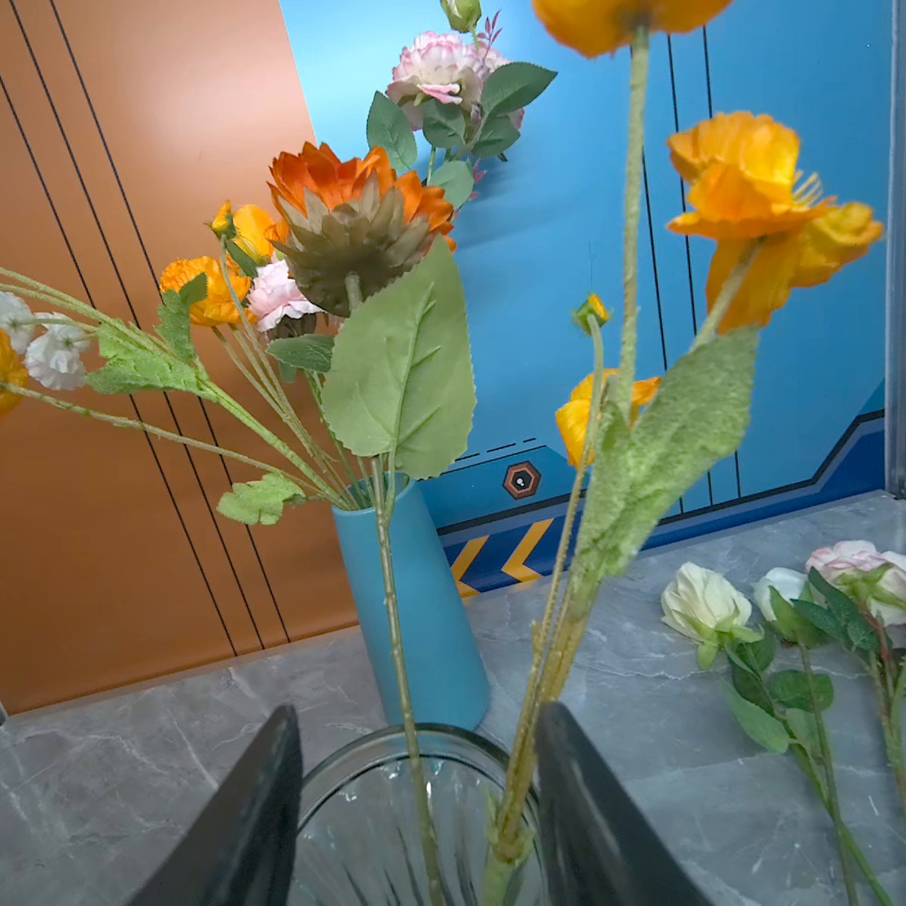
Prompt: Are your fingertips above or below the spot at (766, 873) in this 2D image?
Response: above

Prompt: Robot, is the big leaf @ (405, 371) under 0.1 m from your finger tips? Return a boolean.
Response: false

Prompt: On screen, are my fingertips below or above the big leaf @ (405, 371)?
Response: below

